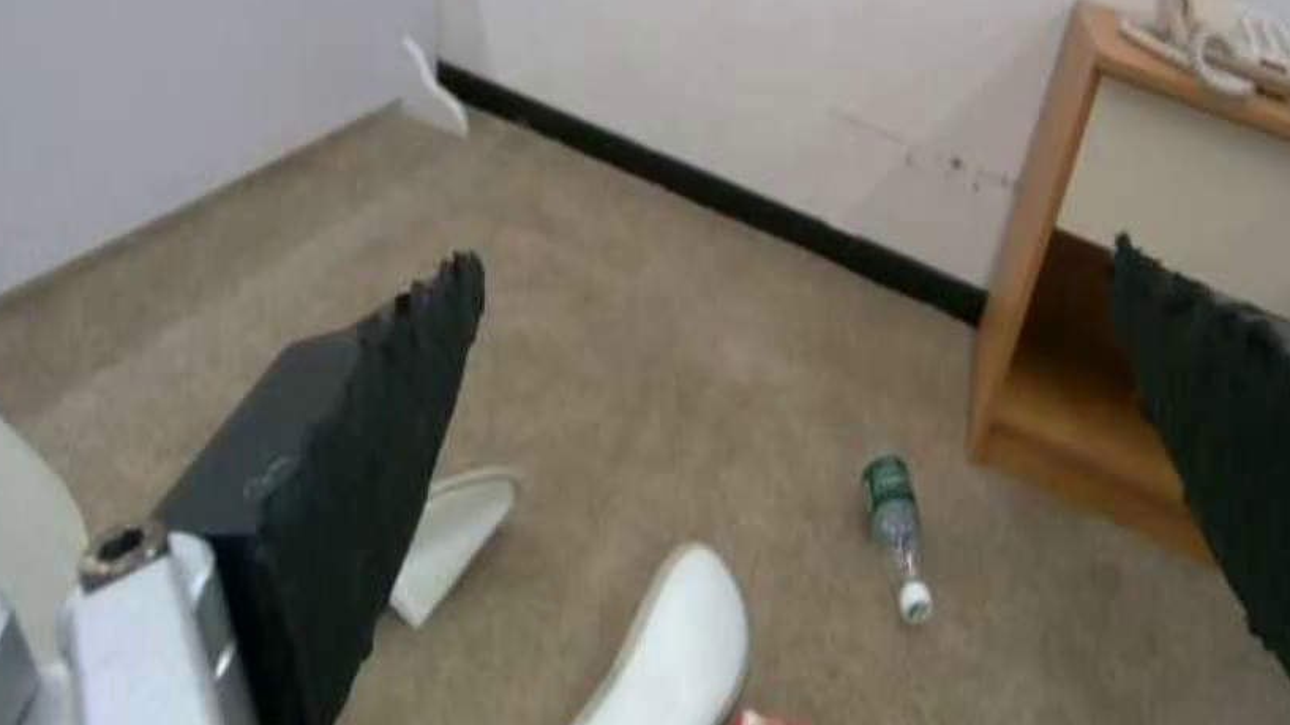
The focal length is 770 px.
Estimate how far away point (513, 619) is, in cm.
72.7
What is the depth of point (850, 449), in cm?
101.6
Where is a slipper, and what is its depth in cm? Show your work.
Position in the image: (657, 664)
Opposite edges: (617, 656), (726, 720)
Apparent span = √((726 - 617)² + (720 - 656)²) = 126 px
Actual span ≈ 10.8 cm
Depth = focal length · actual span / apparent span = 770 · 10.8 / 126 = 66.0 cm
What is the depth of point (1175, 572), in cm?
96.8
